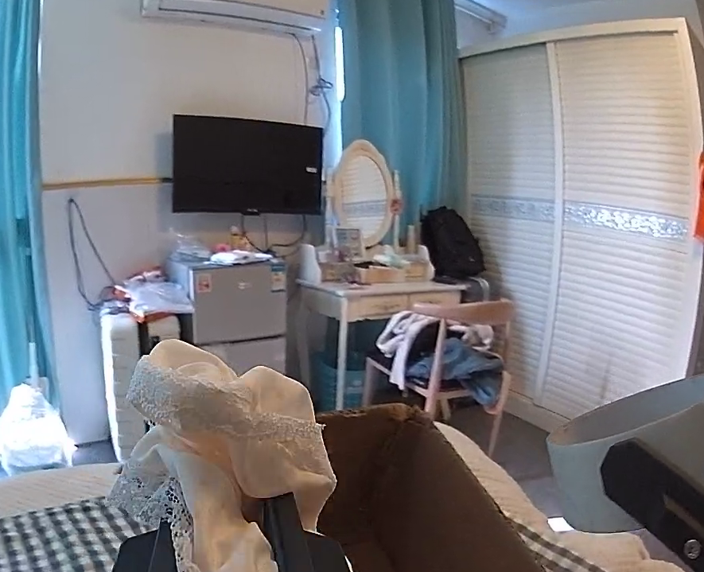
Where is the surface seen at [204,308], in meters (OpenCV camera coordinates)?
(-0.540, 0.078, 1.743)

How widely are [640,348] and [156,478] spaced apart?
7.846ft

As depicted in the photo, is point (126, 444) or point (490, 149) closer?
point (126, 444)

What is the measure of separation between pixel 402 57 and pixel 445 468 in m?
2.593

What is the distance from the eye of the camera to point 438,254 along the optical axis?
8.617 feet

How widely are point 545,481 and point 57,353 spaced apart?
218.0cm

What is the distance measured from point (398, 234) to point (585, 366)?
1.183m

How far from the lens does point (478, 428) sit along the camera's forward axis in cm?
234.9

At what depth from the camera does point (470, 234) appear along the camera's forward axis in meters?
2.748

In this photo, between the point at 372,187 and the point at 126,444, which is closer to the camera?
the point at 126,444

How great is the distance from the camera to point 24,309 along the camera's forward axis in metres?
1.725

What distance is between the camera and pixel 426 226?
2681mm

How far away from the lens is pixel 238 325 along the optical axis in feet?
6.024

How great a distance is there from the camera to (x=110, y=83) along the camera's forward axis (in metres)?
1.784

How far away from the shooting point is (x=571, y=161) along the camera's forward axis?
2.268 meters

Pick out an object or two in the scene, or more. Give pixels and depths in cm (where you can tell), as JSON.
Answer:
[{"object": "TV", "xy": [246, 165], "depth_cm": 209.9}, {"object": "open cardboard box", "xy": [437, 543], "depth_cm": 37.1}, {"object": "dressing table", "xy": [373, 297], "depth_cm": 210.6}, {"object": "cream lace cloth", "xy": [230, 432]}, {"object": "chair", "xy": [468, 313], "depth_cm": 177.1}, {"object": "small fridge", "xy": [238, 305], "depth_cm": 183.0}]

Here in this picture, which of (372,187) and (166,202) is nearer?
(166,202)

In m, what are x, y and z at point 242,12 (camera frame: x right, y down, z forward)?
(-0.411, -1.282, 1.984)
